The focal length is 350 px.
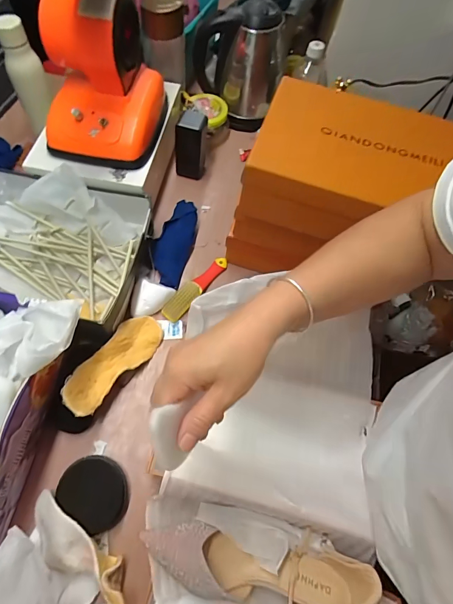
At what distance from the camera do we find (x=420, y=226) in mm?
341

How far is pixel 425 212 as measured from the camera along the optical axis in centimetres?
34.1

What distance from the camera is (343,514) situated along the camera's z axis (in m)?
0.460

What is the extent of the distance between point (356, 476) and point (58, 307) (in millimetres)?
468

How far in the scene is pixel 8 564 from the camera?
0.343 meters

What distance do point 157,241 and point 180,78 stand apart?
401mm

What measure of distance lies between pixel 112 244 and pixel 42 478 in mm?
392

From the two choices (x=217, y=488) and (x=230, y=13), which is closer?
(x=217, y=488)

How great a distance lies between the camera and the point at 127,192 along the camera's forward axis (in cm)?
60.3

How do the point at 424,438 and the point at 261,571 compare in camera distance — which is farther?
the point at 261,571

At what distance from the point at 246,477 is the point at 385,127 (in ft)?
1.709

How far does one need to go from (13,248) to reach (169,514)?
19.06 inches

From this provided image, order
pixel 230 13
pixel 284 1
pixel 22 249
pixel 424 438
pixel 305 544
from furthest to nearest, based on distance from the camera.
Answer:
pixel 284 1 → pixel 230 13 → pixel 22 249 → pixel 305 544 → pixel 424 438

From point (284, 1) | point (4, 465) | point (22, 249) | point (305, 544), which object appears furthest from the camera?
point (284, 1)

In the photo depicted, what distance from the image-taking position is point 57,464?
504 mm

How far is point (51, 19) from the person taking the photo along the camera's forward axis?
47.9 cm

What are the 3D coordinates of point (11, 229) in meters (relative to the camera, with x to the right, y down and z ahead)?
(-0.388, -0.131, 0.592)

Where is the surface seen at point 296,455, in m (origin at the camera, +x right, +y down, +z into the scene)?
(0.099, 0.223, 0.534)

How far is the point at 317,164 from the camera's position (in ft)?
1.526

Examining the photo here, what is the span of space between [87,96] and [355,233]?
504 millimetres

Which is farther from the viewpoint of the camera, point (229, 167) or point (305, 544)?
point (229, 167)

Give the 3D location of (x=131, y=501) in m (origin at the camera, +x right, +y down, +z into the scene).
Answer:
(-0.137, 0.282, 0.499)

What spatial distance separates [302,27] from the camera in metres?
0.855
